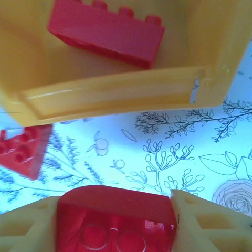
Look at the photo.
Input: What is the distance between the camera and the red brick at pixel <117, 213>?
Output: 7.5 centimeters
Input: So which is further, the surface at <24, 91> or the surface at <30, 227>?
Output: the surface at <24, 91>
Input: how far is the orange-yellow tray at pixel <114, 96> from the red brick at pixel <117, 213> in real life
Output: 5.9 centimeters
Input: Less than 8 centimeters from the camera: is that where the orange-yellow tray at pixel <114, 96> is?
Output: no
